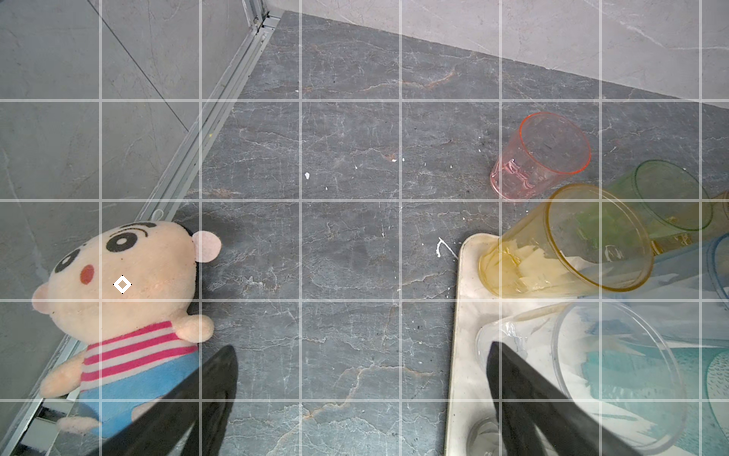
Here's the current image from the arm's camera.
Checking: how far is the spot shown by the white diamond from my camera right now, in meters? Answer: 0.214 m
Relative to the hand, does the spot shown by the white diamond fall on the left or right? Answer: left
